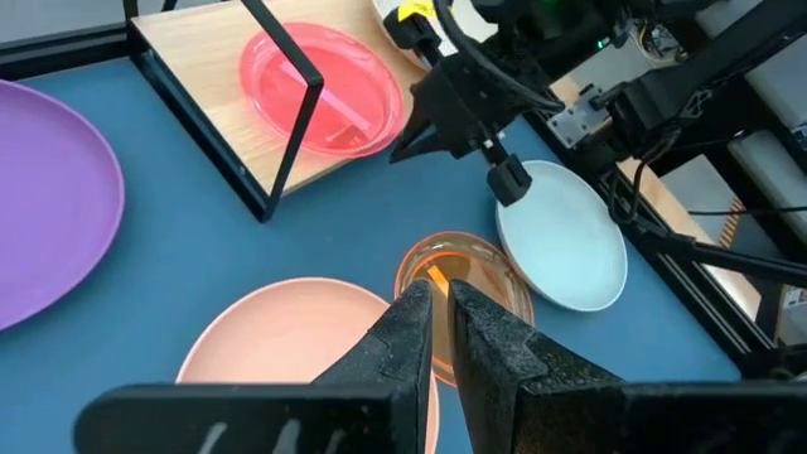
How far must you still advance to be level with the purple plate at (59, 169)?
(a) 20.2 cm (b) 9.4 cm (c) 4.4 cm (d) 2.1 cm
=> a
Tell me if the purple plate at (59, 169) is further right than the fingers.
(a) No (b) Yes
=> a
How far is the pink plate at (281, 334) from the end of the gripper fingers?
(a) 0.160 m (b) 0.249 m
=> b
